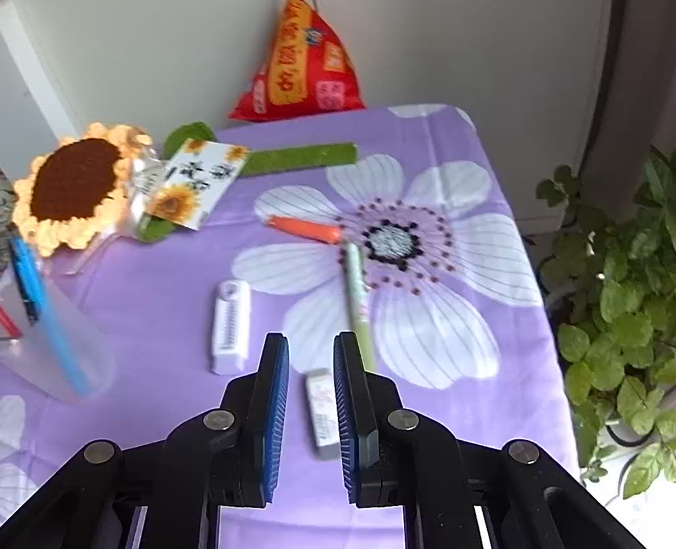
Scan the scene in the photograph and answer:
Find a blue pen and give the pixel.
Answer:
(44, 311)

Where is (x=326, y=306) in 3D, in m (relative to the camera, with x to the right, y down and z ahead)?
(-0.009, 0.024, 0.297)

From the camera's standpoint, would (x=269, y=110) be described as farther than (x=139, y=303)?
Yes

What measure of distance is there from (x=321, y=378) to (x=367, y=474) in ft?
0.599

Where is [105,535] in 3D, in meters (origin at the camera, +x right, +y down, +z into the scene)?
(-0.038, 0.045, 0.047)

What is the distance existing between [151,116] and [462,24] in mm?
592

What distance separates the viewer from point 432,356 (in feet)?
0.852

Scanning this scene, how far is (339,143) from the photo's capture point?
38.5cm

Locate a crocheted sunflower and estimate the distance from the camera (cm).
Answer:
(76, 189), 34.8 cm

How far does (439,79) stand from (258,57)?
31.7 cm

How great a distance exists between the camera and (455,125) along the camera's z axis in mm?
409

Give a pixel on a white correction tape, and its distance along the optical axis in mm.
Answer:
(231, 327), 279 mm

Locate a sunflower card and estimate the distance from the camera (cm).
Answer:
[195,183], 36.8 cm

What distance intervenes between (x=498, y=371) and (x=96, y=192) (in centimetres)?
41.3

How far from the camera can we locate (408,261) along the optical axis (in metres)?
0.312

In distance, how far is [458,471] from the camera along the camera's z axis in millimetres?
66

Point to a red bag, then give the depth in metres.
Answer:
[307, 67], 0.463 metres

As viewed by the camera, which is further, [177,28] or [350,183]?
[177,28]

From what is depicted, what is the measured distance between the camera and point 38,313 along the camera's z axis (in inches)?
8.17

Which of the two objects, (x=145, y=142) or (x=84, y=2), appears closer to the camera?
(x=145, y=142)

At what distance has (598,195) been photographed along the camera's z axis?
0.761 meters

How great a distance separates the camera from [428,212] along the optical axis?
0.337 meters

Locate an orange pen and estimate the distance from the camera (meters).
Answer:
(307, 229), 0.333 meters
